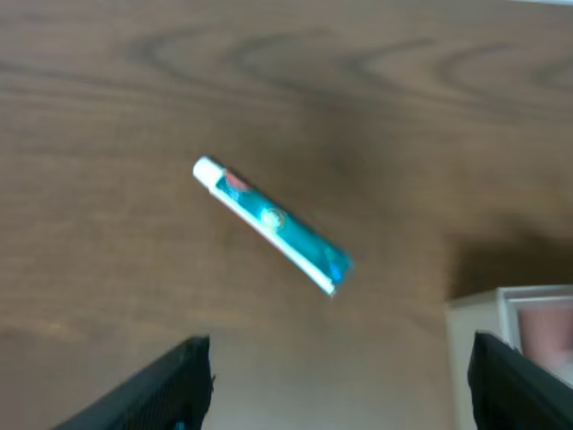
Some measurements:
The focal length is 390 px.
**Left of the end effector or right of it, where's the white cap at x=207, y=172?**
left

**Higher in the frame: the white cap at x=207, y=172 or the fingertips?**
the white cap at x=207, y=172

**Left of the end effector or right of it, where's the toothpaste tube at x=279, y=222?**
left

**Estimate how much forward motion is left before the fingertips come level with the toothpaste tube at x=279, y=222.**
roughly 20.2 cm

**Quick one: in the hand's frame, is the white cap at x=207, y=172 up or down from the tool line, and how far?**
down by 3.5 cm

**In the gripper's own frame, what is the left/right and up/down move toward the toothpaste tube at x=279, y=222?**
left by 4.1 cm / down by 6.6 cm

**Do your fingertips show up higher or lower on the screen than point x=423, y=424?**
higher

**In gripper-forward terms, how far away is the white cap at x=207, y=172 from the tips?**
roughly 23.1 cm

